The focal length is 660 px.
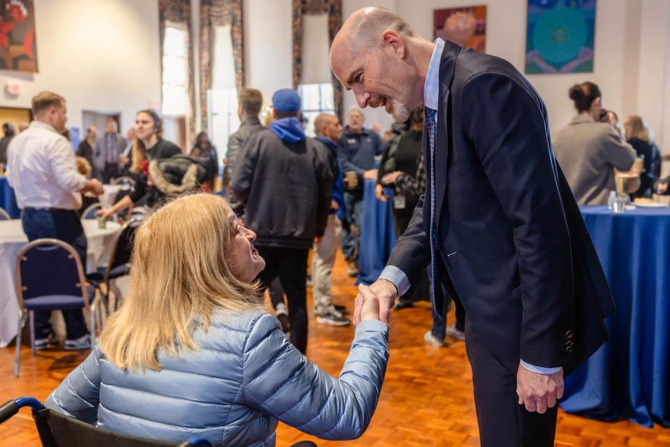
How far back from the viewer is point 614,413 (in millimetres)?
3164

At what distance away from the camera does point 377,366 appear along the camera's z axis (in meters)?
1.37

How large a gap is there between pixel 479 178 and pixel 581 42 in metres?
11.6

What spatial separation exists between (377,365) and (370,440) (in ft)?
5.54

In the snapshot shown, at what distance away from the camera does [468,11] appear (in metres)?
12.5

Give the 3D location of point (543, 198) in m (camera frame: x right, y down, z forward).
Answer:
(0.39, -0.05, 1.24)

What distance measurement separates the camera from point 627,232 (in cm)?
300

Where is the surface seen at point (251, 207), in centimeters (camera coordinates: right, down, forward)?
(-47, -9, 373)

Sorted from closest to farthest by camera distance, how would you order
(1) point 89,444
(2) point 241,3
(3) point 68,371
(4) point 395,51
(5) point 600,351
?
(1) point 89,444 < (4) point 395,51 < (5) point 600,351 < (3) point 68,371 < (2) point 241,3

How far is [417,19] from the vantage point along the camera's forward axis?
13031mm

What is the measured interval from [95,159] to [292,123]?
997 centimetres

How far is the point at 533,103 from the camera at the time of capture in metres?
1.25

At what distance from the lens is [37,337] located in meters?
4.47

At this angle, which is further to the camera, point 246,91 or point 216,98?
point 216,98

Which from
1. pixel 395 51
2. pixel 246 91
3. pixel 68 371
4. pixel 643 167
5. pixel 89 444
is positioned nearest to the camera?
pixel 89 444

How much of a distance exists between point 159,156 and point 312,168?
1.53m

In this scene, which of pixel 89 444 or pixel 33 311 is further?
pixel 33 311

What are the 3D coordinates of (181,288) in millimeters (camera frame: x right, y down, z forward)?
(-297, 126, 1280)

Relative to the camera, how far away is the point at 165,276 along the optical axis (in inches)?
50.4

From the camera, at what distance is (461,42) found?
12.5 m

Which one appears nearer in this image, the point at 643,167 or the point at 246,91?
the point at 246,91

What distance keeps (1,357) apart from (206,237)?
3.64 meters

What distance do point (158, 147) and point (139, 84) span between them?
10.8 m
